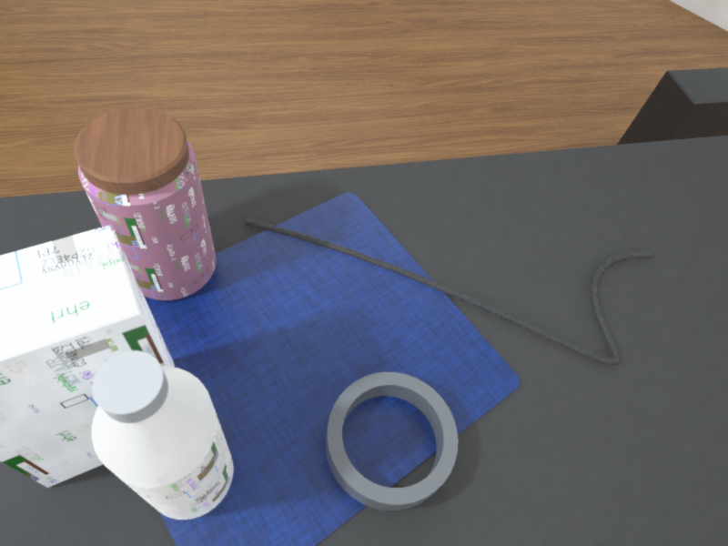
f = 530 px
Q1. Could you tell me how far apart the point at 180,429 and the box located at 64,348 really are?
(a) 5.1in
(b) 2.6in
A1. (b)

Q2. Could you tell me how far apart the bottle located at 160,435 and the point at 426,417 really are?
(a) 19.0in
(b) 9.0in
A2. (b)

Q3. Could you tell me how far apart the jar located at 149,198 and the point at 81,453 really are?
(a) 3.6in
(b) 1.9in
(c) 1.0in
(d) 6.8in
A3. (d)

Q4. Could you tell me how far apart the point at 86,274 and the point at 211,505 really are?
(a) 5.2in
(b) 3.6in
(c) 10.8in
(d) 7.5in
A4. (d)

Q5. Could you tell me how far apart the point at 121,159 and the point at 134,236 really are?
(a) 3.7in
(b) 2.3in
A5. (b)

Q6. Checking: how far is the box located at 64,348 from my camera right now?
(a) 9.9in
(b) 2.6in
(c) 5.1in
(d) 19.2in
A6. (a)

